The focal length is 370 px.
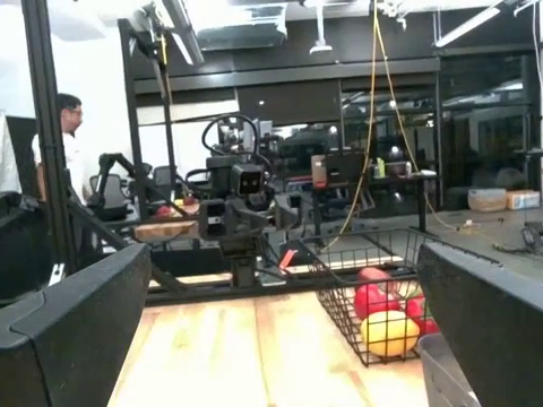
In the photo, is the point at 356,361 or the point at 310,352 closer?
the point at 356,361

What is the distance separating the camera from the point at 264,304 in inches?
28.47

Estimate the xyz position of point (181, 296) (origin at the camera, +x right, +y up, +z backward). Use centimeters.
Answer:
(-18.5, -19.2, -75.5)

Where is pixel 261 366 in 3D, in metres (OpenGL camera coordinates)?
(-0.013, -0.222, -0.502)

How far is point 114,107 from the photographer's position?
3697mm

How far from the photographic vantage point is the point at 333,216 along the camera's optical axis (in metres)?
4.593

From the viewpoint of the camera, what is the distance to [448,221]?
4.808m

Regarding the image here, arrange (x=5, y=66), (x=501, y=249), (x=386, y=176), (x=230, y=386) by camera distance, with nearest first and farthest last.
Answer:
(x=230, y=386) → (x=5, y=66) → (x=501, y=249) → (x=386, y=176)

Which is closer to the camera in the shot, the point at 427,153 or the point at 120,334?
the point at 120,334

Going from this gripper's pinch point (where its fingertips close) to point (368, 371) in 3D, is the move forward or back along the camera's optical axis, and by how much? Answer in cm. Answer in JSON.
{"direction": "forward", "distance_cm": 36.5}

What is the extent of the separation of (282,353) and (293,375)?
6.2cm

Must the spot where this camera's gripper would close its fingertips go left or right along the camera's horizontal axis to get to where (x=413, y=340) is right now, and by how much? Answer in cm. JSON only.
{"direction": "right", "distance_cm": 18.1}

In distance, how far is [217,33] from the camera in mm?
3947

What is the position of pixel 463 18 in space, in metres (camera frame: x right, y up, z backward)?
(2.321, 2.239, -4.499)

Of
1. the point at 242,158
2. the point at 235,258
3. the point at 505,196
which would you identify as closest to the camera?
the point at 242,158

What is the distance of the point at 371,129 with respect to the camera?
4674 mm

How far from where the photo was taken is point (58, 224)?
0.709 meters

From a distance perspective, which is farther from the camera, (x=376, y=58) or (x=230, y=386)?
(x=376, y=58)

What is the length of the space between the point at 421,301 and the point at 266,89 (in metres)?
4.335

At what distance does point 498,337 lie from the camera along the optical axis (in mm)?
79

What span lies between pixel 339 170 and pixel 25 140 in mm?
3004

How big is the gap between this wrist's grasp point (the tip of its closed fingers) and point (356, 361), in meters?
0.449

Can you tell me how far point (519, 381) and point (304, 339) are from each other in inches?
20.72

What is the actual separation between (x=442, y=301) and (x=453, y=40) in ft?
18.206

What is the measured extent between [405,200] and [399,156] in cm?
56.0

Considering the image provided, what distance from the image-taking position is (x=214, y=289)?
0.766m

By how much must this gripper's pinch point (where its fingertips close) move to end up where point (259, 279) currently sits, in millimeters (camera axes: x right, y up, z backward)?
(-33, -145, -682)
